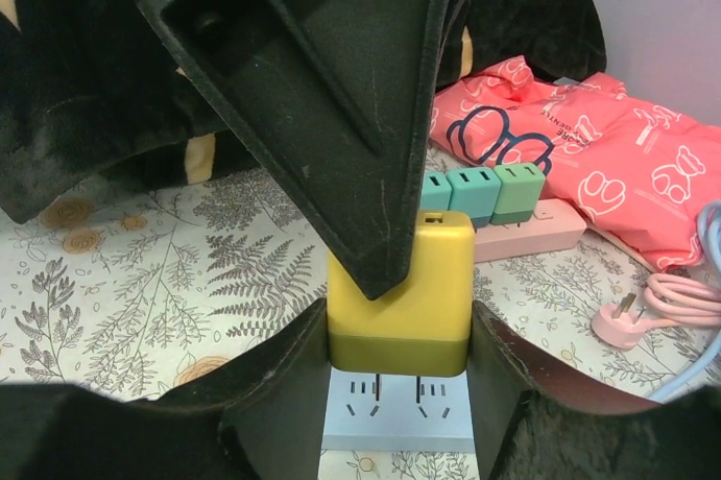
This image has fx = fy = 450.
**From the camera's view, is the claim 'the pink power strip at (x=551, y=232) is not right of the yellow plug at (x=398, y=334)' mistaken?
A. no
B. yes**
B

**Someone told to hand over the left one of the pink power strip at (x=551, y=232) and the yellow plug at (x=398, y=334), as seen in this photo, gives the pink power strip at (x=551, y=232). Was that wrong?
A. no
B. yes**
B

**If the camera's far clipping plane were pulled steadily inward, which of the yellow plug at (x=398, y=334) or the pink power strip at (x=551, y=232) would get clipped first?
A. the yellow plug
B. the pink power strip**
B

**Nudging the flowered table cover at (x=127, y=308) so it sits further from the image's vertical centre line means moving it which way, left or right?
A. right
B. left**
B

